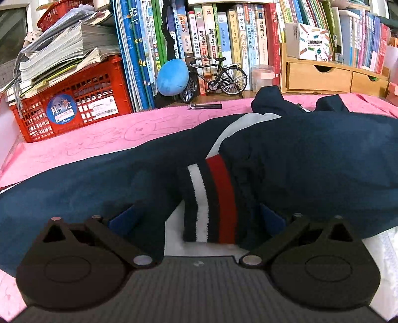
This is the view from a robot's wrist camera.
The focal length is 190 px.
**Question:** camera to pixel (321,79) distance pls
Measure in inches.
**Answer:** About 14.3 in

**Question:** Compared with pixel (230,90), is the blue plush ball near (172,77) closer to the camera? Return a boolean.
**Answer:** True

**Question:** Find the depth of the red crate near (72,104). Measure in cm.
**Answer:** About 33.8 cm

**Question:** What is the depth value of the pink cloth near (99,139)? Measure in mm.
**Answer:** About 298 mm

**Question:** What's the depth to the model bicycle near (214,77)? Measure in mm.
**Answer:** About 381 mm

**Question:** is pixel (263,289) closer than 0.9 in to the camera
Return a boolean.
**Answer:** False

